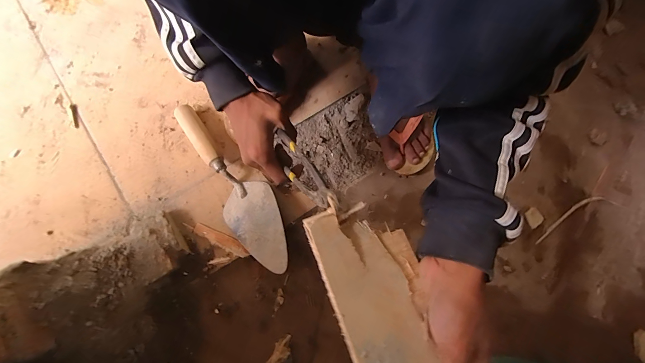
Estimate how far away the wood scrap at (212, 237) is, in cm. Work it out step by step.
Edge pixels: (182, 223), (249, 254)
Real size ≈ 12.4 cm
Size in pixels = sqrt((249 - 182)^2 + (254 - 223)^2) = 74 px
Focal length ≈ 290 px
Distance = focal length * real size / size in pixels = 290 * 12.4 / 74 = 48.6 cm
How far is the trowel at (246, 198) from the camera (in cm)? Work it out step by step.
Edge pixels: (191, 106), (270, 271)
Real size ≈ 30.2 cm
Size in pixels = sqrt((270 - 191)^2 + (271 - 106)^2) = 183 px
Distance = focal length * real size / size in pixels = 290 * 30.2 / 183 = 47.9 cm
